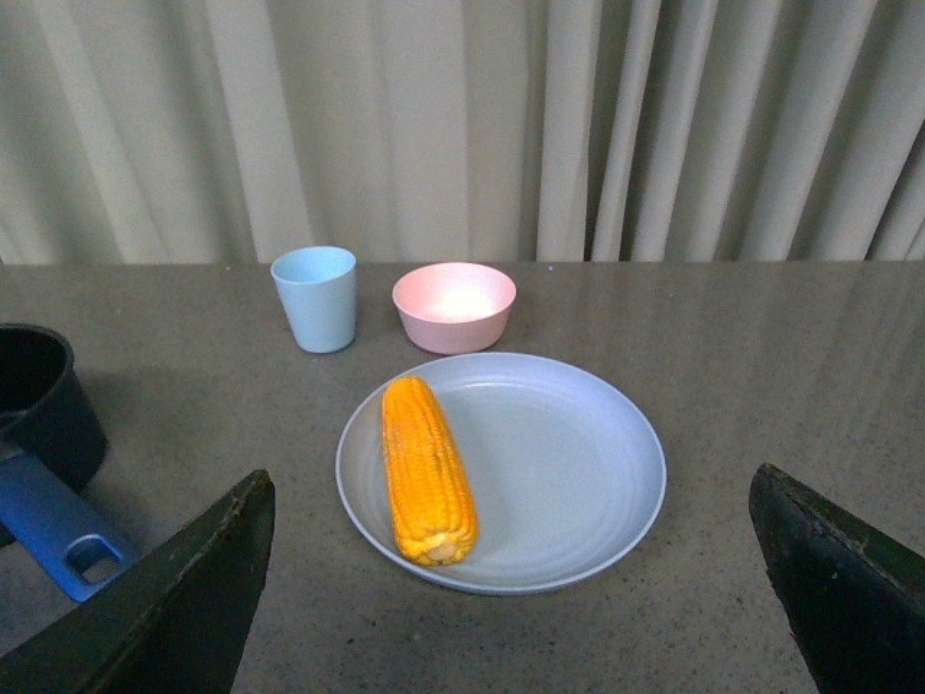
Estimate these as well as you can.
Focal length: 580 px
I'm aiming for the corn: left or right from here? Left
What's the planar correction from the current tool axis to the pot handle? Left by 20.4 centimeters, then down by 13.7 centimeters
How far to go forward till I'm level with the pot handle? 11.6 centimeters
How far must you still advance to be level with the corn? 20.1 centimeters
